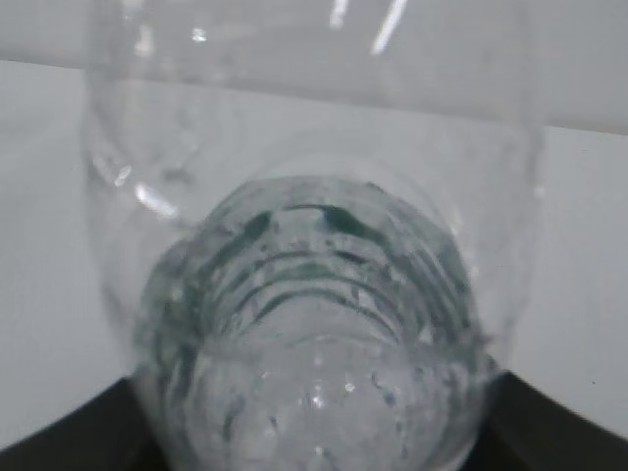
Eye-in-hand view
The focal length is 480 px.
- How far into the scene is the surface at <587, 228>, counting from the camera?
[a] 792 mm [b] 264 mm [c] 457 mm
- [b] 264 mm
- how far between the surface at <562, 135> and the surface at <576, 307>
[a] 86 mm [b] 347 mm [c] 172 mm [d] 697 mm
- [c] 172 mm
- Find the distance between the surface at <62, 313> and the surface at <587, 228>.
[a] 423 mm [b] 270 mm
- [b] 270 mm
